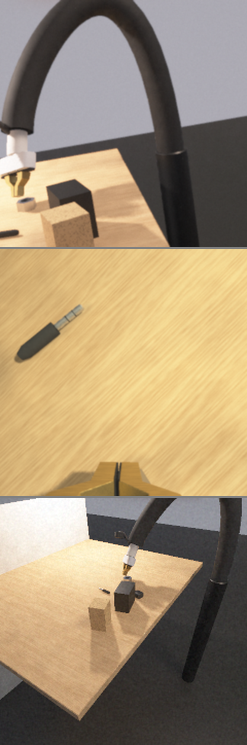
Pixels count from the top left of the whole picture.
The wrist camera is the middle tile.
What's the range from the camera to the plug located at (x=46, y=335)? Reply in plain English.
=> The estimated depth of the plug located at (x=46, y=335) from the camera is 232 millimetres.
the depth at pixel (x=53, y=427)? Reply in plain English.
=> The distance between the lens and pixel (x=53, y=427) is 217 millimetres.
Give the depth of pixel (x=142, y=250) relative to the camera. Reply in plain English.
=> The distance between the lens and pixel (x=142, y=250) is 243 millimetres.
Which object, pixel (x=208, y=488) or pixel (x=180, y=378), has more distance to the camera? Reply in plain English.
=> Out of pixel (x=208, y=488) and pixel (x=180, y=378), the one further from the camera is pixel (x=180, y=378).
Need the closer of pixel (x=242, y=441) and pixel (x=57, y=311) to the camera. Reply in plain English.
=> Comparing how far pixel (x=242, y=441) and pixel (x=57, y=311) are from the camera, the nearer is pixel (x=242, y=441).
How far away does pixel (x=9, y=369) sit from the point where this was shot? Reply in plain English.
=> The estimated depth of pixel (x=9, y=369) from the camera is 247 millimetres.
